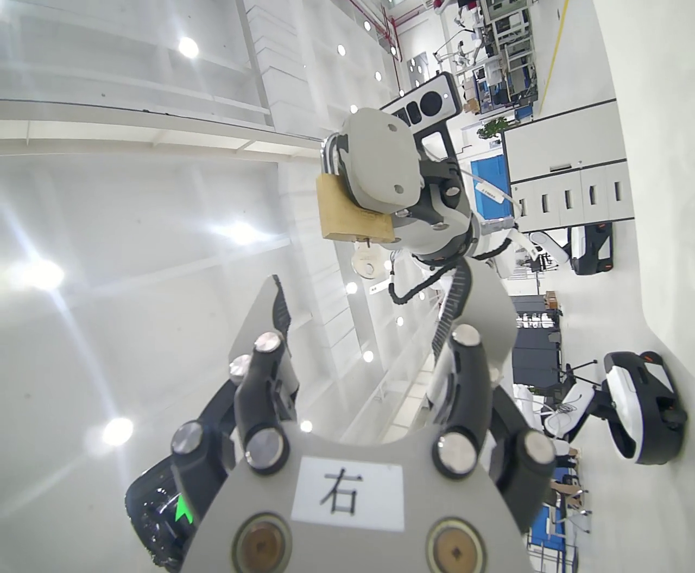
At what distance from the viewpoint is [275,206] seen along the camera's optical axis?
137.20 inches

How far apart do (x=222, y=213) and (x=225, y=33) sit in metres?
2.283

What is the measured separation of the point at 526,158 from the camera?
1628 mm

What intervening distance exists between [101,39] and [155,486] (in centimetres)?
365.1

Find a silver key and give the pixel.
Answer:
[369,265]

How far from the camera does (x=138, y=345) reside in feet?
7.446

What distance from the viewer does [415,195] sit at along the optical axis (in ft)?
0.450

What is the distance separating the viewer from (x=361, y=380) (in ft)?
14.953

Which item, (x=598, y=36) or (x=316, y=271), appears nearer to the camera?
(x=598, y=36)

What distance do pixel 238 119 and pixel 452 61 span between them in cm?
484.5

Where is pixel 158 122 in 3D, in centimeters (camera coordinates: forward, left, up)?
(220.1, 170.8, 135.2)

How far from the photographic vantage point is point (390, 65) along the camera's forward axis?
18.694ft

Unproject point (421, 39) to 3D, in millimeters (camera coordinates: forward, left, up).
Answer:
(5392, -1586, 5099)

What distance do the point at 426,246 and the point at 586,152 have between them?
1.988 metres

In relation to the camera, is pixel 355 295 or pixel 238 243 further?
pixel 355 295

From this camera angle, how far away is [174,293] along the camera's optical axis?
2.525 meters

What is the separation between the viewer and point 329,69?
4336 millimetres

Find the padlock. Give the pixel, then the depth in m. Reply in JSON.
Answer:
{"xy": [348, 208], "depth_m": 0.131}
